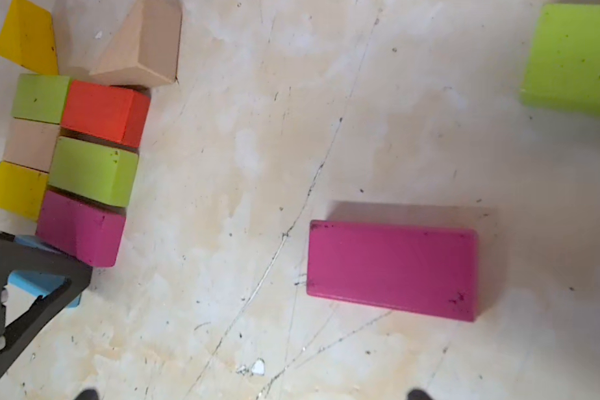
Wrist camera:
**Question:** For the quickest grab of the magenta block near (x=403, y=268), should the gripper parked at the right or left edge of the picture be used?
[A] right
[B] left
**Answer:** A

**Question:** From which side should air be blown at the magenta block near (x=403, y=268) to move it toward the photo's middle, left or right?
[A] left
[B] right
**Answer:** B

